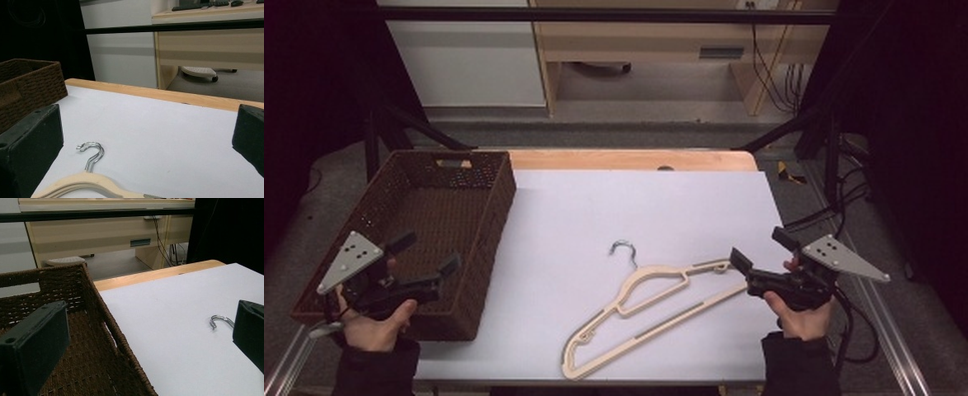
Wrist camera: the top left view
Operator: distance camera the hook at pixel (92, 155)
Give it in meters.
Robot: 0.357 m.
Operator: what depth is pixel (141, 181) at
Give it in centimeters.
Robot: 29.3 cm.
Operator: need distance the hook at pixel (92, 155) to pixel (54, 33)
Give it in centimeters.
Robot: 132.2 cm.
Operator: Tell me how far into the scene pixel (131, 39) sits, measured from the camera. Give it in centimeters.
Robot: 157.5 cm.
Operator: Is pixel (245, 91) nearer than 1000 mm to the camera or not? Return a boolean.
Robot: False
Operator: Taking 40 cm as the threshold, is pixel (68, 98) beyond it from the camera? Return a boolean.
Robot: True
